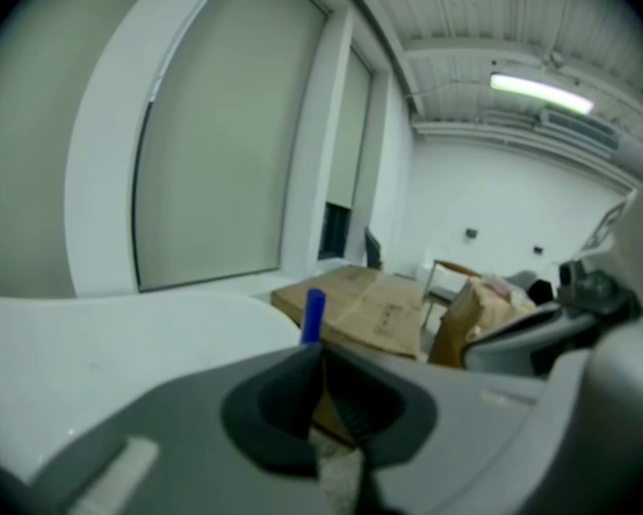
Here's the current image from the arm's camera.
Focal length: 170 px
Work out how far the spot at (412,187) is from the camera's viewpoint. Measure in cm. -> 258 centimeters.
which one is more distant the spot at (381,294) or the spot at (277,268) -> The spot at (277,268).
What distance separates the spot at (352,203) from the camera? Measure in cm. -> 165 centimeters.
